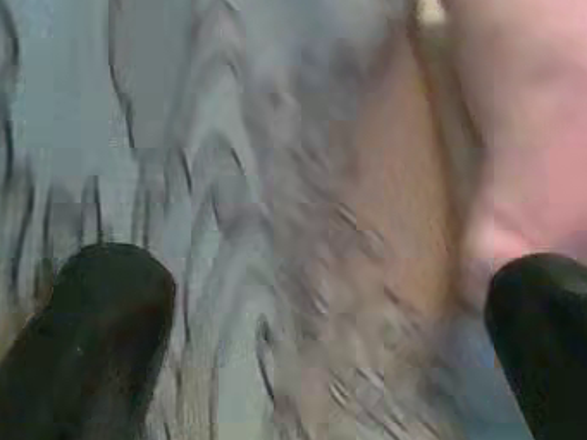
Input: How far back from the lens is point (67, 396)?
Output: 6.7 cm.
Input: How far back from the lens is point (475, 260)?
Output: 28.0 cm.
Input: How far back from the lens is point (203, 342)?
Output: 14.1 cm.
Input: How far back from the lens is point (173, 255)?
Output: 13.2 cm.
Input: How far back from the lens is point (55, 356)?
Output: 7.2 cm.
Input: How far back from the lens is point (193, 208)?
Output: 14.1 cm.
